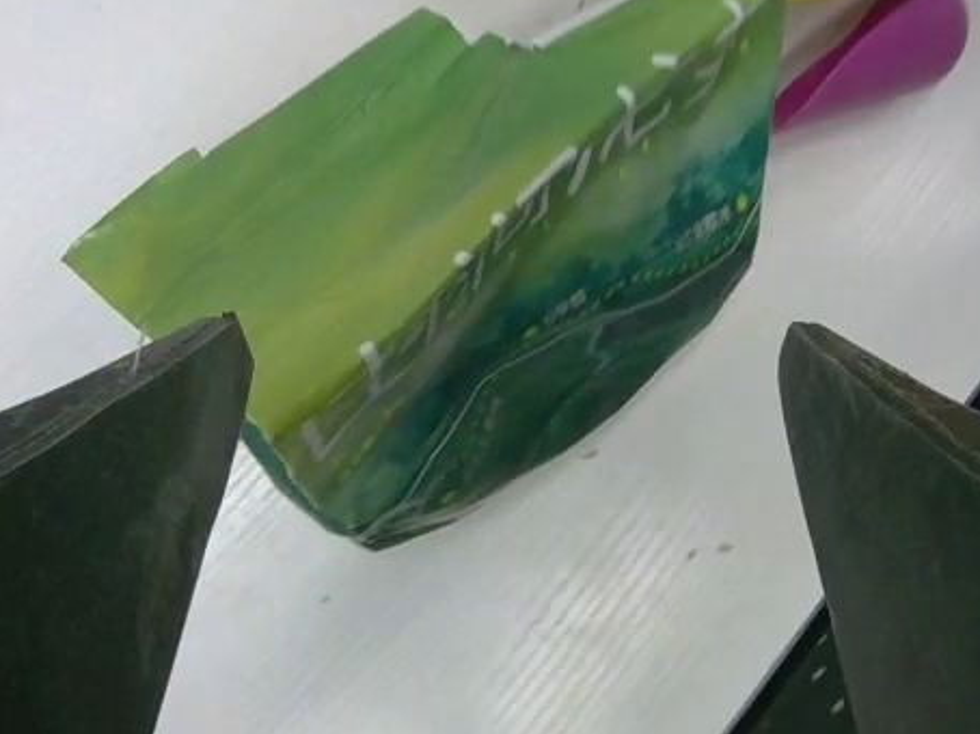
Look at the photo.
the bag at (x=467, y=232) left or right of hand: left
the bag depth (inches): 8.4
